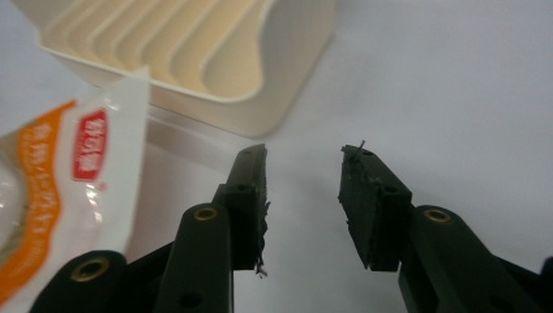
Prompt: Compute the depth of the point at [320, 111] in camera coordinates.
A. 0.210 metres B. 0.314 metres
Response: A. 0.210 metres

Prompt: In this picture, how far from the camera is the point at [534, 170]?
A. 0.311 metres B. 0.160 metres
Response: B. 0.160 metres

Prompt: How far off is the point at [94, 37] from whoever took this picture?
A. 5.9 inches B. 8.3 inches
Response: B. 8.3 inches

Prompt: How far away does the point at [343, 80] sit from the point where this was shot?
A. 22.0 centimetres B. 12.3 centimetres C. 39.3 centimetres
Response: A. 22.0 centimetres

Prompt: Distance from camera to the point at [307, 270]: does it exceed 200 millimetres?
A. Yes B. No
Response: B. No

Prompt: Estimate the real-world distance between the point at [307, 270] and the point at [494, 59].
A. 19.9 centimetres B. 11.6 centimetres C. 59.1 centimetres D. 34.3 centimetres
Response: A. 19.9 centimetres

